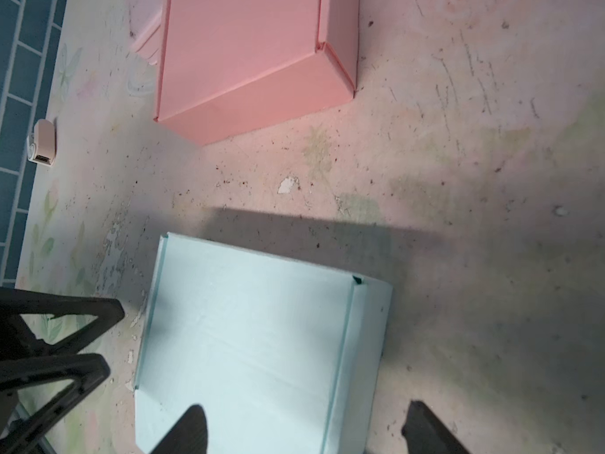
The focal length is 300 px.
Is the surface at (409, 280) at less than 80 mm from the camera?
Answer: no
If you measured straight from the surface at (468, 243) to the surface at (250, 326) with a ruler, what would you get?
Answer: 114 mm
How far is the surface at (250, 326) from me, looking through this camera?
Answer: 153 mm
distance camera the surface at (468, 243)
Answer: 143 mm
